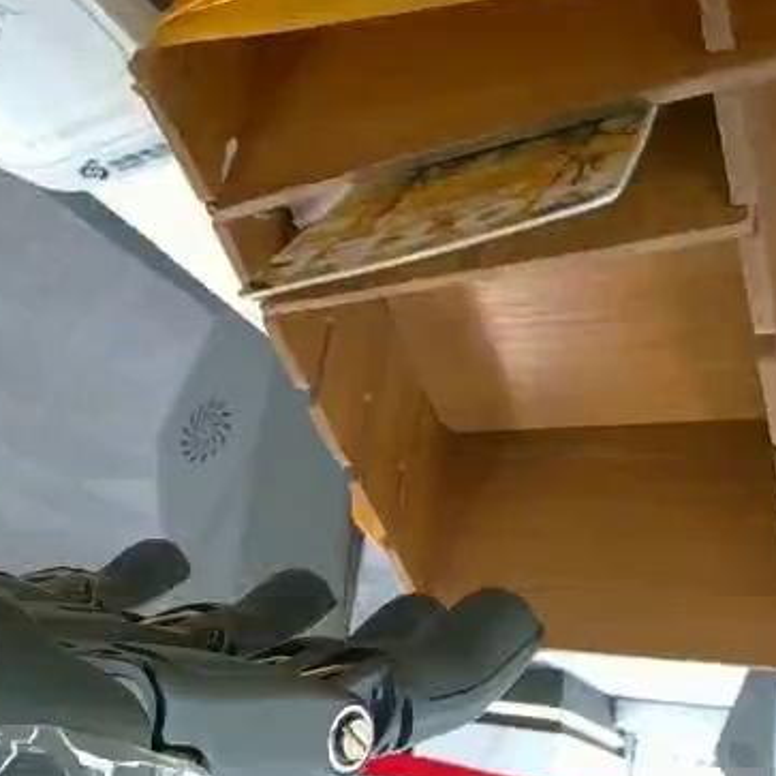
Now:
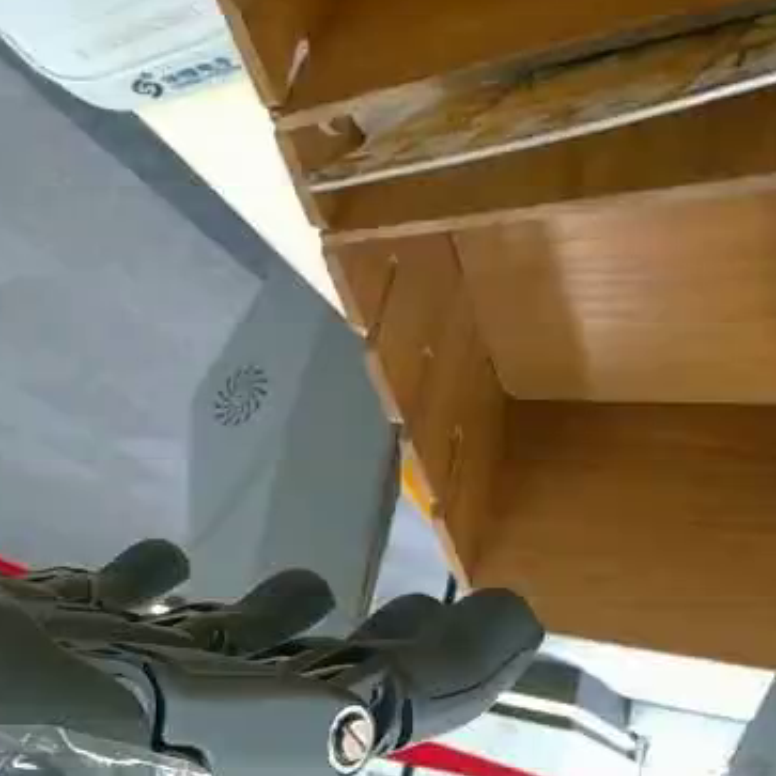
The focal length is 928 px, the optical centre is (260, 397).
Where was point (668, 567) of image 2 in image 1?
[598, 576]
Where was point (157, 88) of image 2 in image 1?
[103, 171]
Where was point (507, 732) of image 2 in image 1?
[496, 740]
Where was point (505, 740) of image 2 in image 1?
[494, 748]
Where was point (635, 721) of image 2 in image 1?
[622, 718]
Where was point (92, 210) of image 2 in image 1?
[45, 257]
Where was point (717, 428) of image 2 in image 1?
[632, 446]
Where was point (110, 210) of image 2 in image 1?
[62, 256]
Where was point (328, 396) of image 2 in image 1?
[291, 425]
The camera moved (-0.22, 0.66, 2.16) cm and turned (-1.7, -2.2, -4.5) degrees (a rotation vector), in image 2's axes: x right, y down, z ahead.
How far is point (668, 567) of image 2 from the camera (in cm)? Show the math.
Same point in image 1: (598, 576)
Lens distortion: small
With the camera's turn undone = (598, 576) rotated by (1.7, 2.2, 4.5) degrees = (623, 578)
Shift in x = 623 - 668 = -45 px
Pixels from centre = 623 - 260 = 363 px
Depth = (focal length * move right - pixels from centre * move ahead) / shift = (928 * (-0.22) - 363 * 2.16) / (-45) = (-204.16 - 784.08) / (-45) = -988.24 / (-45) = 22.0 cm
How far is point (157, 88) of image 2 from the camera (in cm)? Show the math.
Same point in image 1: (103, 171)
Lens distortion: small
With the camera's turn undone = (103, 171) rotated by (1.7, 2.2, 4.5) degrees = (158, 133)
Shift in y = 133 - 88 = 45 px
Pixels from centre = 133 - 397 = -264 px
Depth = (focal length * move down - pixels from centre * move ahead) / shift = (928 * 0.66 - (-264) * 2.16) / 45 = (612.48 - (-570.24)) / 45 = 1182.72 / 45 = 26.3 cm
